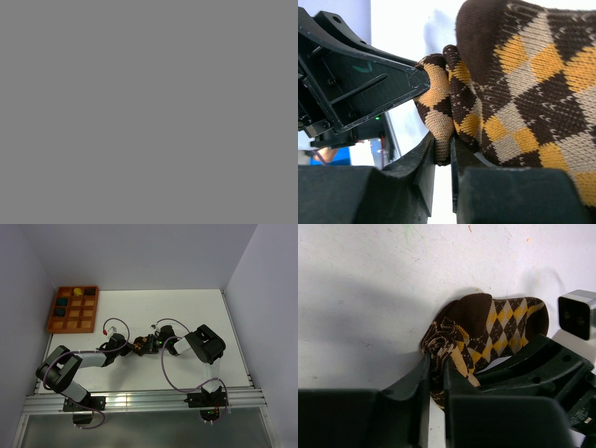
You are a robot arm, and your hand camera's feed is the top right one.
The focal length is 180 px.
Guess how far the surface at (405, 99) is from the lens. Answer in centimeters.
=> about 14.1 cm
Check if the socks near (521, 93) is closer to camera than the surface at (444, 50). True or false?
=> true
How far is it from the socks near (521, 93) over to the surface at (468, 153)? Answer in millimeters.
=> about 39 mm
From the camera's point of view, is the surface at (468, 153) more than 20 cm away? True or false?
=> false
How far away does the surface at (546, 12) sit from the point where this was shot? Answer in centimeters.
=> about 6.9 cm
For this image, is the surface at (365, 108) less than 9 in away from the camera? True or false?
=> true
